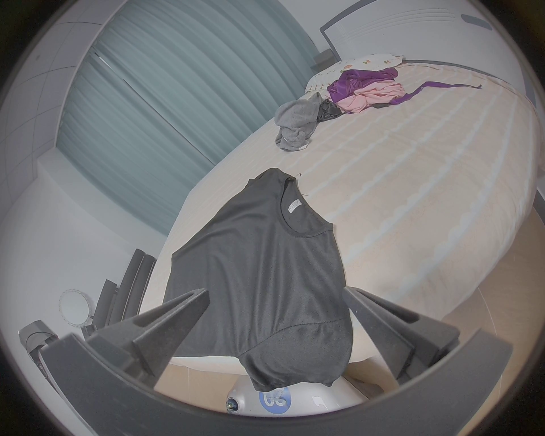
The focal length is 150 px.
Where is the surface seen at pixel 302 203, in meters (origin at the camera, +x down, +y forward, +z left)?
(-0.029, 0.302, -0.063)

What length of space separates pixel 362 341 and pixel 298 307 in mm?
92

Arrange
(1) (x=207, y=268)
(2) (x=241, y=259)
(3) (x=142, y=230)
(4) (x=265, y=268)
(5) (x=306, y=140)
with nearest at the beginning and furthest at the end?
1. (4) (x=265, y=268)
2. (2) (x=241, y=259)
3. (1) (x=207, y=268)
4. (5) (x=306, y=140)
5. (3) (x=142, y=230)

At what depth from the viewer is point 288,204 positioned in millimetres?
321

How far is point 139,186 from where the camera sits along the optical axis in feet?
5.280

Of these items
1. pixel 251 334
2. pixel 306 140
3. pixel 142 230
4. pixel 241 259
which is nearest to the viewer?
pixel 251 334

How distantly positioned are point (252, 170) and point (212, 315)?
0.519m

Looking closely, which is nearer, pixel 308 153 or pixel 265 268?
pixel 265 268

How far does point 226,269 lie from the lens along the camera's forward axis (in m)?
0.324

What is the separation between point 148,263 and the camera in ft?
5.665

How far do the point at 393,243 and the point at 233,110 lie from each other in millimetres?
1704

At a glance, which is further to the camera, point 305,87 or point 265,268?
point 305,87

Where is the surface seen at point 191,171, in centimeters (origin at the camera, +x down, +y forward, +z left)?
(-58.1, 164.2, 100.1)

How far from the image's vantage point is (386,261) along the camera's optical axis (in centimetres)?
15.1

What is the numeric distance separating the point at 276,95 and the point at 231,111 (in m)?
0.495

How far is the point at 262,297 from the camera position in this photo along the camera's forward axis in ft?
0.736

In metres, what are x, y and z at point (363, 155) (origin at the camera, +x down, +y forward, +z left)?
(-0.133, 0.269, -0.194)

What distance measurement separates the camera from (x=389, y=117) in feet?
0.903

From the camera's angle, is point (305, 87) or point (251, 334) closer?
point (251, 334)

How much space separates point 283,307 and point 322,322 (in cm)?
6.2

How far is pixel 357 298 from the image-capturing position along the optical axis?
0.241 ft

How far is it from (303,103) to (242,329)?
0.673 m

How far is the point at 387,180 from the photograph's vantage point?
205 mm
